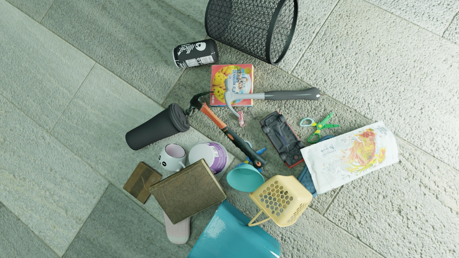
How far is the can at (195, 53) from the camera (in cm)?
114.8
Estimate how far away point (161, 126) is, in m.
1.085
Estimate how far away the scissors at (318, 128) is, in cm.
106.1
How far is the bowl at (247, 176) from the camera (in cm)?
106.0
